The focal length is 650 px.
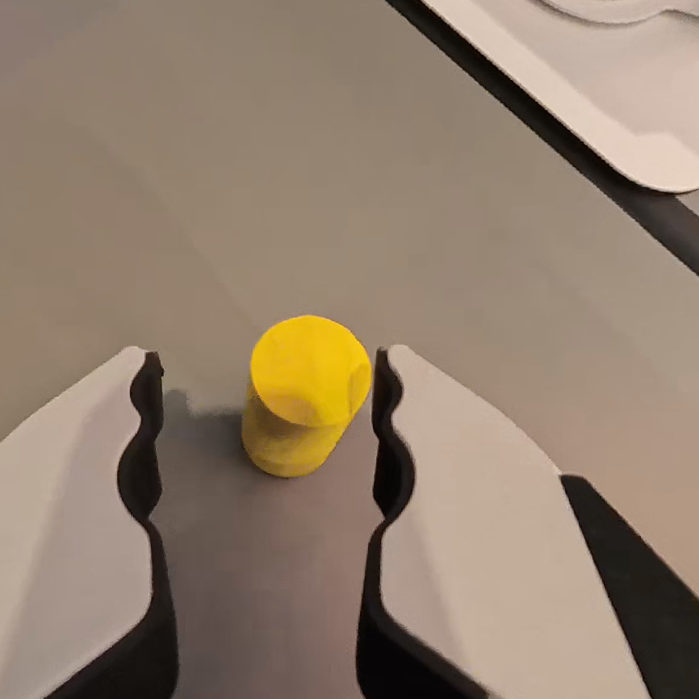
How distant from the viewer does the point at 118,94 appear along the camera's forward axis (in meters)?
0.26

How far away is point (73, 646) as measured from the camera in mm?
64

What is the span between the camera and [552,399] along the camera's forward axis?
0.788ft

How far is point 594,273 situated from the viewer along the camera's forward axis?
0.876ft

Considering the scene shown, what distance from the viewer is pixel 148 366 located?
11.7cm

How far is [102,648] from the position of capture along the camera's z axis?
0.07m

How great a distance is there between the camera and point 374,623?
0.236 feet

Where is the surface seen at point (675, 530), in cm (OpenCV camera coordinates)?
(10.7, 6.2, 22.9)

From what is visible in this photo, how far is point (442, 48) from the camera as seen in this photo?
302mm

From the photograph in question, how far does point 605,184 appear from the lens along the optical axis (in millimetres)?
288
